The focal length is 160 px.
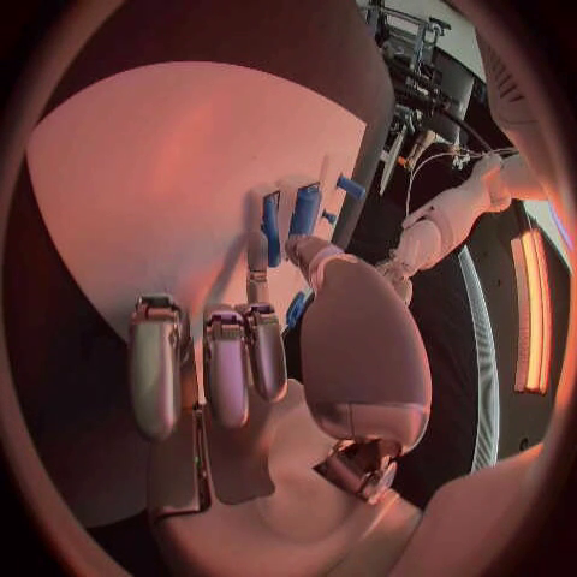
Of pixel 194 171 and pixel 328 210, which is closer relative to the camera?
pixel 194 171

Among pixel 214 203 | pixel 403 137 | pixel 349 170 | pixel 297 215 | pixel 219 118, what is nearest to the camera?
pixel 219 118

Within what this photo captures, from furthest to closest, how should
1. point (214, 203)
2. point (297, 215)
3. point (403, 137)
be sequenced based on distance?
point (403, 137) → point (297, 215) → point (214, 203)

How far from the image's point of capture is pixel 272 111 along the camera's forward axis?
0.281 ft

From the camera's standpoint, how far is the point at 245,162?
0.308ft

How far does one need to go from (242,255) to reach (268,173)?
60 millimetres

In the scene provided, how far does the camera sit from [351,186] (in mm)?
210

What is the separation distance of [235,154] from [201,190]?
0.03 meters

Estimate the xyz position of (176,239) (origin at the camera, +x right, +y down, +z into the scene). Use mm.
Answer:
(-63, -22, 80)

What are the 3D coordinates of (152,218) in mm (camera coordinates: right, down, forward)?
(-67, -28, 62)

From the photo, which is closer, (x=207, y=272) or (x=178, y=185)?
(x=178, y=185)

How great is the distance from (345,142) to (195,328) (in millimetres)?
270

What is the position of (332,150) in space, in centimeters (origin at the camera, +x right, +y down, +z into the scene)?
(6.2, -14.1, 17.3)

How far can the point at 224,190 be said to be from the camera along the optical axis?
0.09 m

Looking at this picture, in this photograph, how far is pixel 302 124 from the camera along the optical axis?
113 millimetres

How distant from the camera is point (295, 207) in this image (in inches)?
5.36

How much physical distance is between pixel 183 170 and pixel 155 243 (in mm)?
35

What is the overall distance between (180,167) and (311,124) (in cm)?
12.3

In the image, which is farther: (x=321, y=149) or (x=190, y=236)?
(x=321, y=149)

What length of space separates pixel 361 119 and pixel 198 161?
279 mm

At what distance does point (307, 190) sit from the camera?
0.13 metres

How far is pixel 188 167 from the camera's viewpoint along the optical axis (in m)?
0.07

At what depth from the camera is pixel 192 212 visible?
0.266 ft
